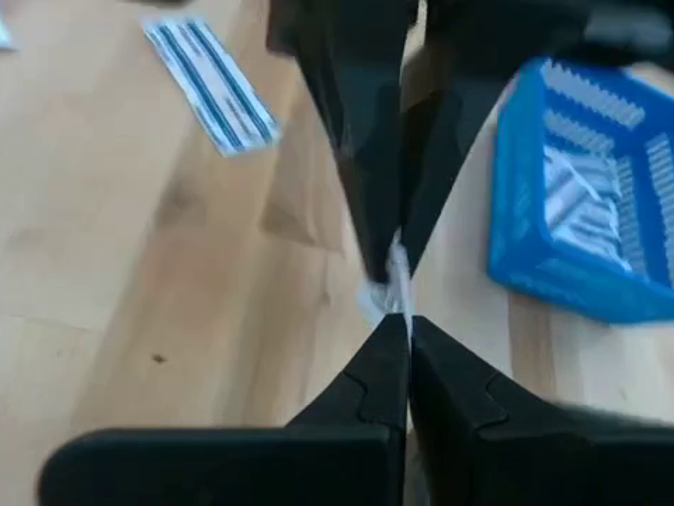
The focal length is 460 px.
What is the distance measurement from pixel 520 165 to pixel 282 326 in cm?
14.0

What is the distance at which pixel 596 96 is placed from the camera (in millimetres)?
275

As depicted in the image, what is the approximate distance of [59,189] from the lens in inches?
7.43

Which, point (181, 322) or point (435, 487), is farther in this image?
point (181, 322)

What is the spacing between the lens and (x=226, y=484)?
36mm

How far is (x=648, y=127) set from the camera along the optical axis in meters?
0.280

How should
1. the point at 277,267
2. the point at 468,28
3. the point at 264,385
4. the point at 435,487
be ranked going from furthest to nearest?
the point at 277,267 → the point at 264,385 → the point at 468,28 → the point at 435,487

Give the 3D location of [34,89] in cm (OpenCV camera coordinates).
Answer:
(-13.1, -7.1, 20.5)

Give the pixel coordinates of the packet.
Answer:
(395, 298)

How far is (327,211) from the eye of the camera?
22.3cm

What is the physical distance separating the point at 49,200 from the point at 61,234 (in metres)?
0.016

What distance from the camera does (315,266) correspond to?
0.684 ft

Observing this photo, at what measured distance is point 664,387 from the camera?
241 millimetres

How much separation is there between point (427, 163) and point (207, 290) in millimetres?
113

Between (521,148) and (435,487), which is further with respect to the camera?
(521,148)

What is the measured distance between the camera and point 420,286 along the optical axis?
8.70 inches

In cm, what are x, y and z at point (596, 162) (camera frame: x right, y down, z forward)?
(17.5, -6.1, 29.7)

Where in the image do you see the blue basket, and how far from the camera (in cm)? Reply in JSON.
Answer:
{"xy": [615, 211], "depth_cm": 28.3}

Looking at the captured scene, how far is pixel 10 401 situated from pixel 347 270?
0.433 ft
